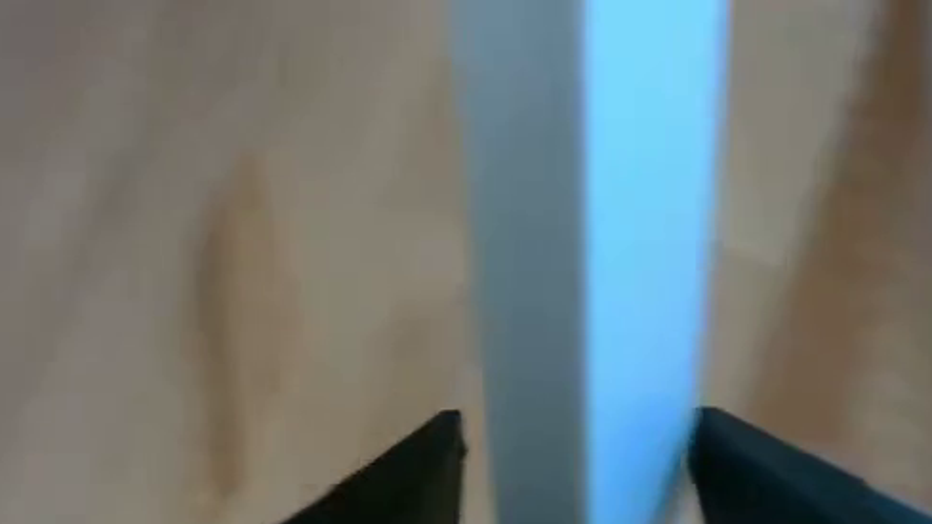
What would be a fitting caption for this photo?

Blue and grey bar between dark gripper fingers

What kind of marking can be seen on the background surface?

It has blurry, darker brown streaks and patches that look like wood grain.

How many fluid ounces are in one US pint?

16 fluid ounces

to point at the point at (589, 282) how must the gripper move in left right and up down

0.5 cm left and 3.5 cm up

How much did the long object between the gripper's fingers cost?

Can't tell from the photo.

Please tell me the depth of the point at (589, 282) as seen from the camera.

7.6 cm

